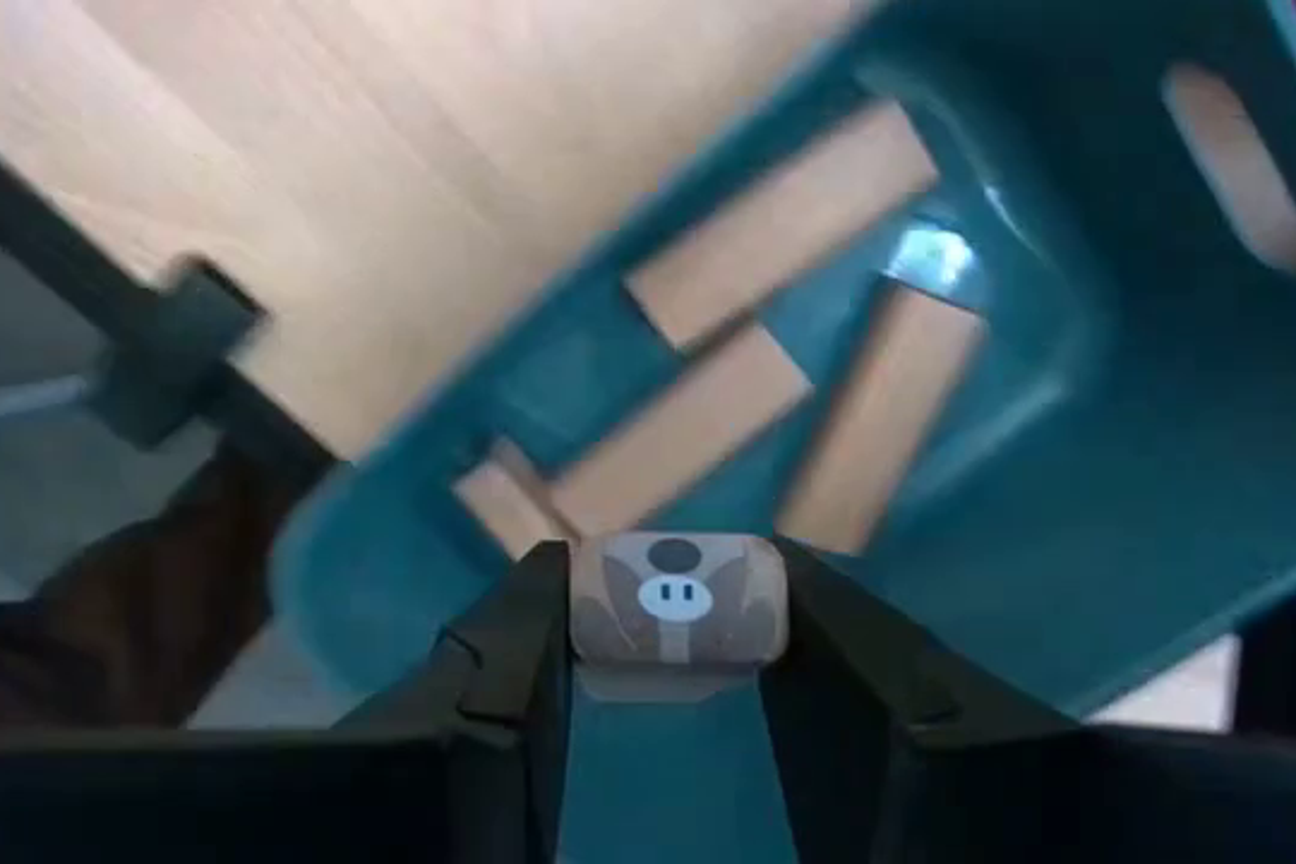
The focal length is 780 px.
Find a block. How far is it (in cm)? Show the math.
Pixel: (860, 171)
Edge pixels: (646, 315), (916, 135)
Size in pixels = sqrt((916 - 646)**2 + (315 - 135)**2) = 324 px
Real size ~ 7.4 cm
Distance from the camera = focal length * real size / size in pixels = 780 * 7.4 / 324 = 17.8 cm
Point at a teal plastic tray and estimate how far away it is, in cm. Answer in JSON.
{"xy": [1122, 507], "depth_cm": 18.3}
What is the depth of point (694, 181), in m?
0.159
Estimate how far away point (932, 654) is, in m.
0.072
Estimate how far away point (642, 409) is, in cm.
21.6
